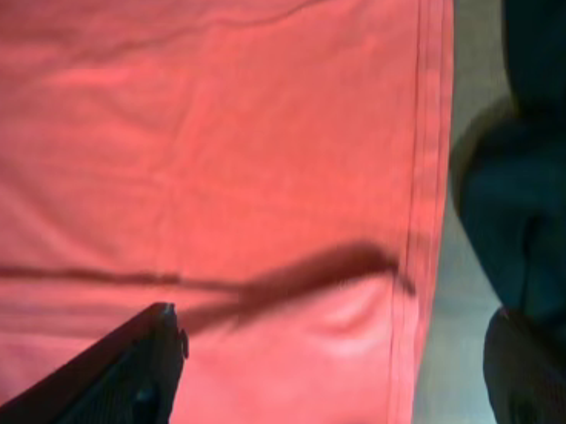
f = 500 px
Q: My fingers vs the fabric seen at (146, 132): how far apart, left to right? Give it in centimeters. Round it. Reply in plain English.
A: In the left-right direction, the fabric seen at (146, 132) is displaced from the claw by 12 cm left.
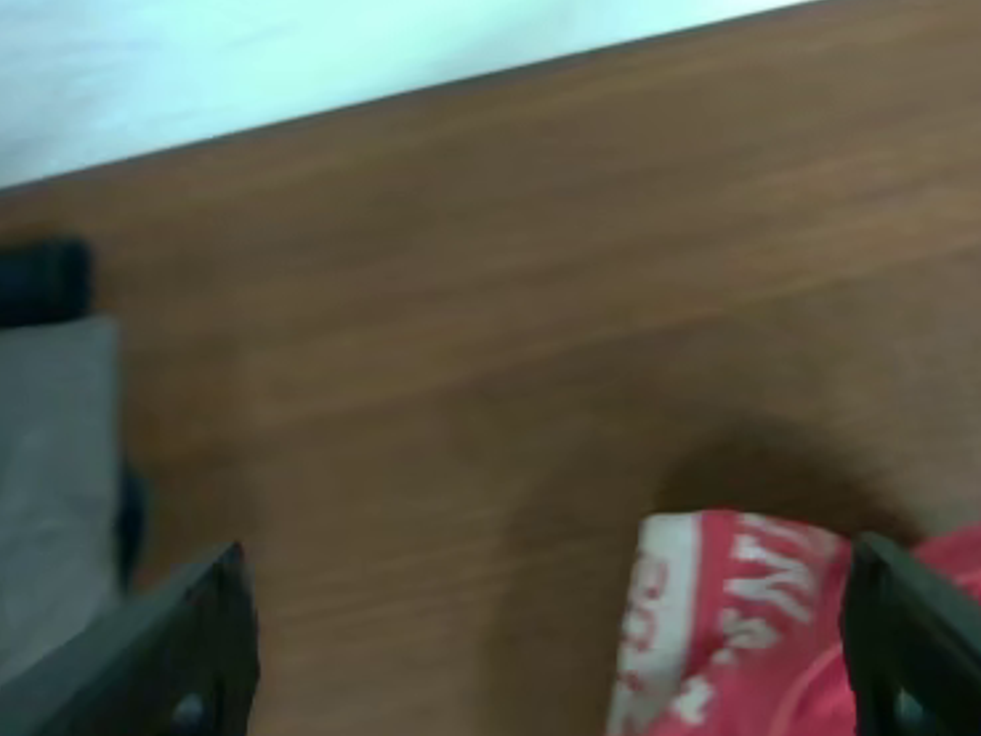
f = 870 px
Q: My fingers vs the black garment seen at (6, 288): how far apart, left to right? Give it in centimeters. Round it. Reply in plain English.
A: In the left-right direction, the black garment seen at (6, 288) is displaced from the claw by 25 cm left.
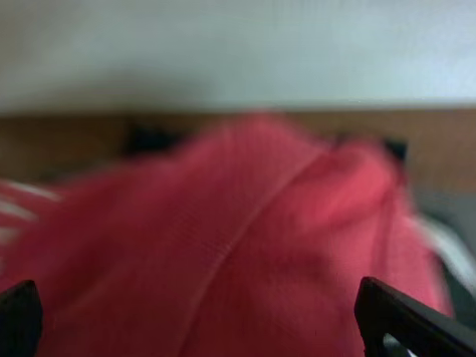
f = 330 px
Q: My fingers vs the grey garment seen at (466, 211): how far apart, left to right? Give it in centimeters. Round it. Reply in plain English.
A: In the left-right direction, the grey garment seen at (466, 211) is displaced from the claw by 21 cm right.
